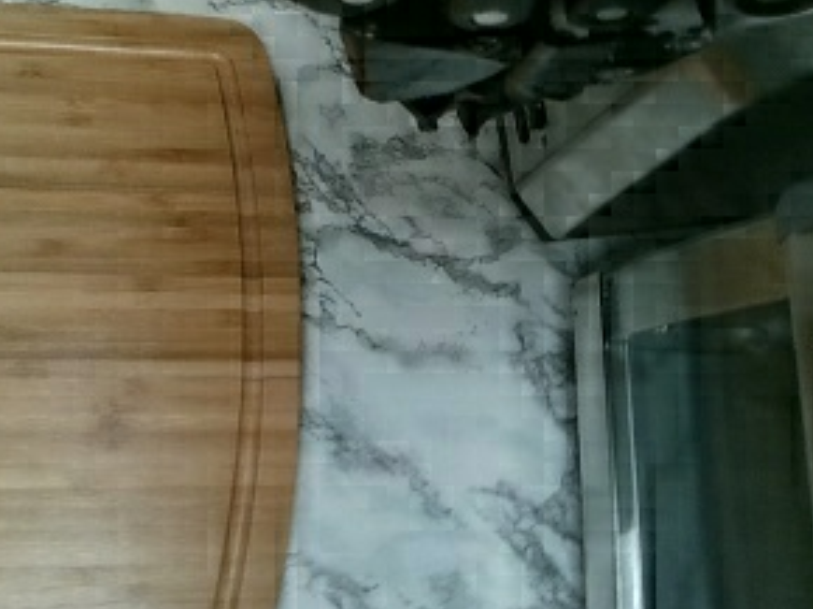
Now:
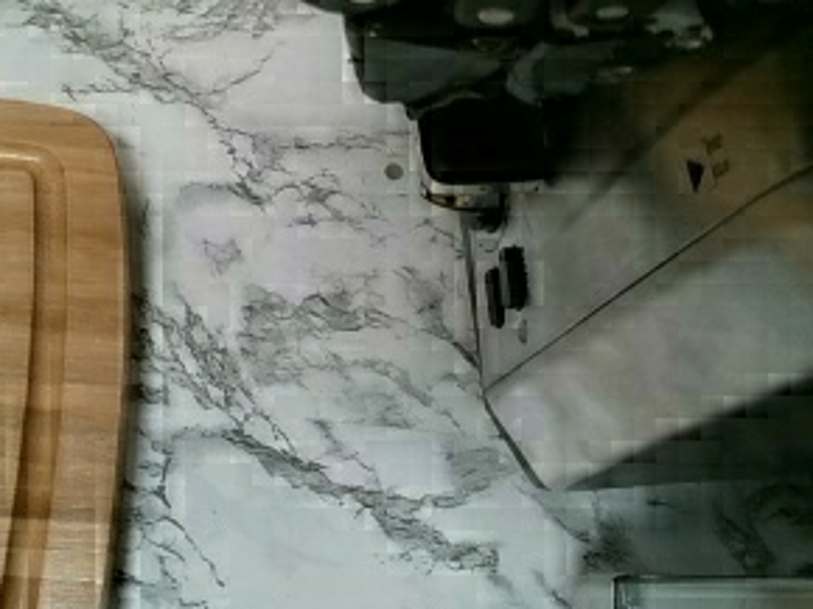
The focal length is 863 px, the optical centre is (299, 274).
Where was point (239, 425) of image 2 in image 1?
[357, 221]
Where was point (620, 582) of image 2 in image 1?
[602, 274]
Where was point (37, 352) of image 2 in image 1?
[238, 180]
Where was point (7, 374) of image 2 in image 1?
[222, 194]
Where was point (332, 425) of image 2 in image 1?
[414, 218]
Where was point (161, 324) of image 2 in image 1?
[299, 162]
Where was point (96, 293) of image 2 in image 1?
[267, 141]
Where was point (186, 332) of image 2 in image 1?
[316, 166]
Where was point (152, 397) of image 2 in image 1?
[301, 208]
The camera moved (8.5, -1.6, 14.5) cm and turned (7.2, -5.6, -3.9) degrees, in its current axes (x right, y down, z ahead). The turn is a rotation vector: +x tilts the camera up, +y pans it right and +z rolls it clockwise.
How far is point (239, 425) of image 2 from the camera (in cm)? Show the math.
Same point in image 1: (357, 221)
Lens distortion: small
With the camera's turn undone = (357, 221) rotated by (-7.2, 5.6, 3.9) degrees = (442, 337)
Shift in x = 442 - 239 = 203 px
Pixels from centre = 442 - 299 = 143 px
Depth = (focal length × move right - pixels from centre × move ahead) / shift = (863 × 8.5 - 143 × 14.5) / 203 = (7335.5 - 2073.5) / 203 = 5262 / 203 = 25.9 cm
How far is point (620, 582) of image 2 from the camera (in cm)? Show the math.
Same point in image 1: (602, 274)
Lens distortion: small
With the camera's turn undone = (602, 274) rotated by (-7.2, 5.6, 3.9) degrees = (699, 410)
Shift in y = 410 - 582 = -172 px
Pixels from centre = 410 - 274 = 136 px
Depth = (focal length × move down - pixels from centre × move ahead) / shift = (863 × (-1.6) - 136 × 14.5) / (-172) = (-1380.8 - 1972) / (-172) = -3352.8 / (-172) = 19.5 cm
